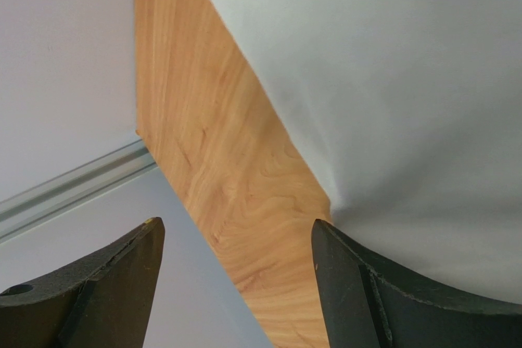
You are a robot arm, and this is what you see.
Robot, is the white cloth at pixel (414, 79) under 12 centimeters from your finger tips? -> Yes.
